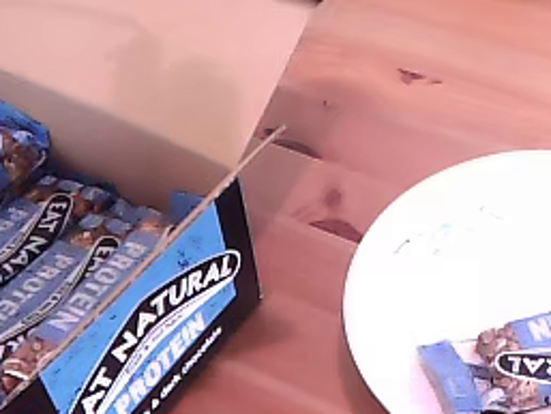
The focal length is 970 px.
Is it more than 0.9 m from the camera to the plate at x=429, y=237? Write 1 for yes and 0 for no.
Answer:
0
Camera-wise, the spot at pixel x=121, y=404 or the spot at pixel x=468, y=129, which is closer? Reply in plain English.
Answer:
Of the two, the spot at pixel x=121, y=404 and the spot at pixel x=468, y=129, the one nearest the camera is the spot at pixel x=121, y=404.
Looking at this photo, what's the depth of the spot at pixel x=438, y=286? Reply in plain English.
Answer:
Measured from the camera, the spot at pixel x=438, y=286 is 0.467 m away.
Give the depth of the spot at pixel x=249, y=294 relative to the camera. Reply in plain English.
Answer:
Along the camera's viewing axis, the spot at pixel x=249, y=294 is 0.471 m out.
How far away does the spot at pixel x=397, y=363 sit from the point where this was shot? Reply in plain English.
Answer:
The camera sees the spot at pixel x=397, y=363 at a depth of 0.434 m.
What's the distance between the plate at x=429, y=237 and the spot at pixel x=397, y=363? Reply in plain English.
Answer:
Measured point to point, the plate at x=429, y=237 and the spot at pixel x=397, y=363 are 0.074 m apart.
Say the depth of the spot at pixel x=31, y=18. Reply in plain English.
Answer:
Seen from the camera, the spot at pixel x=31, y=18 lies at a depth of 0.484 m.
